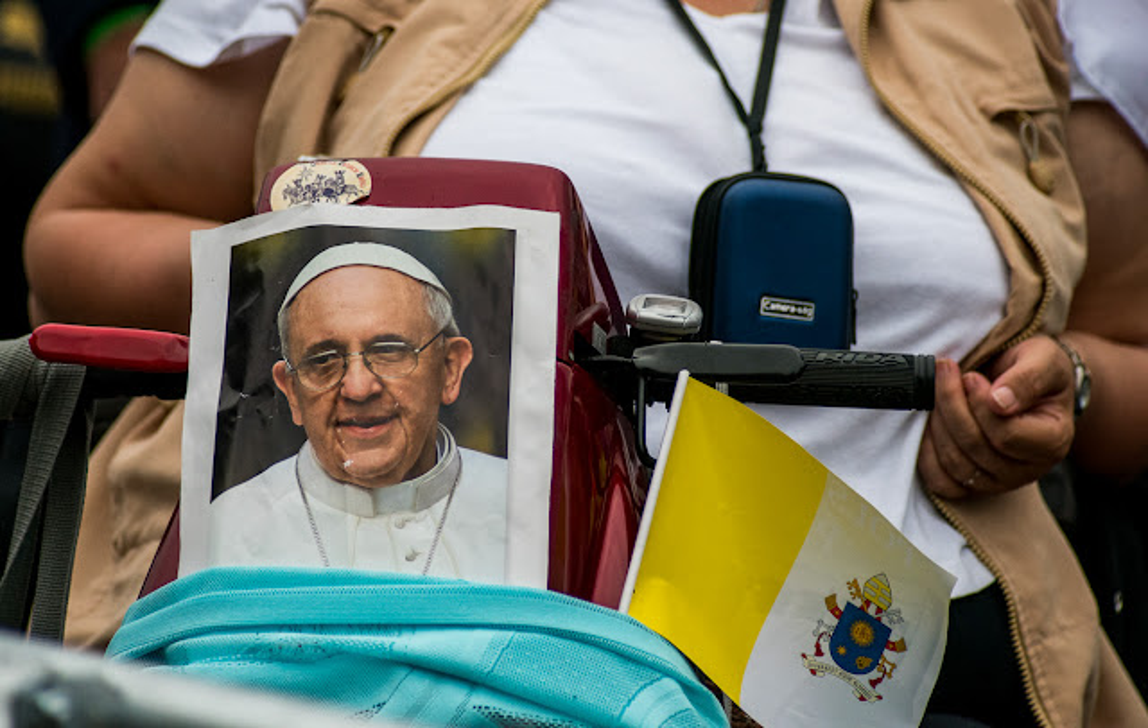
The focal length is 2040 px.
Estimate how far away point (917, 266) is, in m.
1.608
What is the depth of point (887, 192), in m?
1.631
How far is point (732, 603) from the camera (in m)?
1.171
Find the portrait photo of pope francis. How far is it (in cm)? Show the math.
Position in the image: (368, 431)
Opposite edges: (368, 241), (372, 567)
Apparent size = sqrt((372 - 368)^2 + (567 - 241)^2) = 326 px
True size: about 18.4 cm
Distance from the camera = focal length * true size / apparent size = 2040 * 18.4 / 326 = 115.1 cm
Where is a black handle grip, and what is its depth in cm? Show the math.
Position in the image: (795, 375)
Opposite edges: (634, 361), (931, 382)
Apparent size = sqrt((931 - 634)^2 + (382 - 361)^2) = 298 px
True size: about 18.2 cm
Distance from the camera = focal length * true size / apparent size = 2040 * 18.2 / 298 = 124.6 cm
